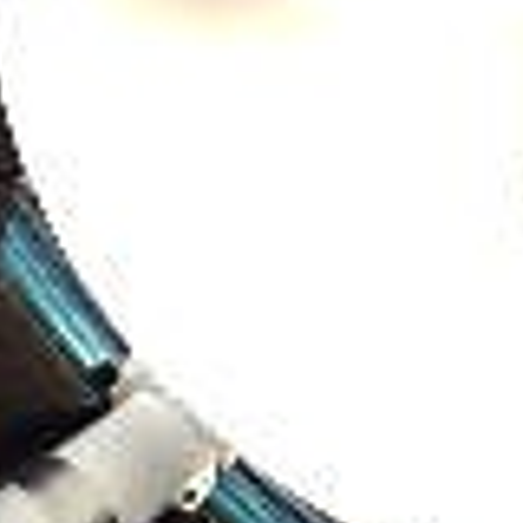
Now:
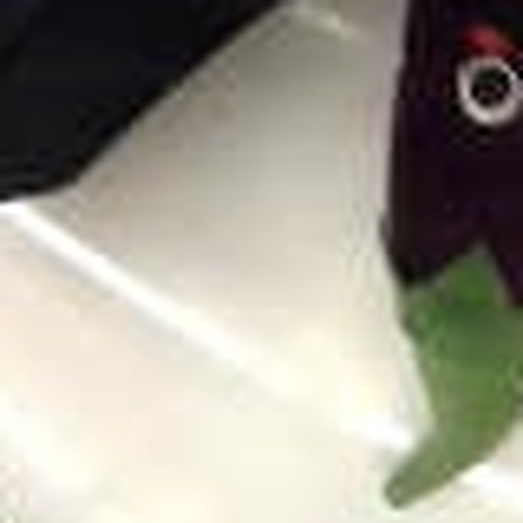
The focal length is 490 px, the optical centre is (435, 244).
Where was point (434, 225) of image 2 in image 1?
moved
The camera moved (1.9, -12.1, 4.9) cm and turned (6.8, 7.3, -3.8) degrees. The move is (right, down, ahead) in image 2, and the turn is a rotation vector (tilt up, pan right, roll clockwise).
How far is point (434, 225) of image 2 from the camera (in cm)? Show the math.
Match in image 1: it moved, so can't triangulate
Estimated depth ≈ 10.7 cm
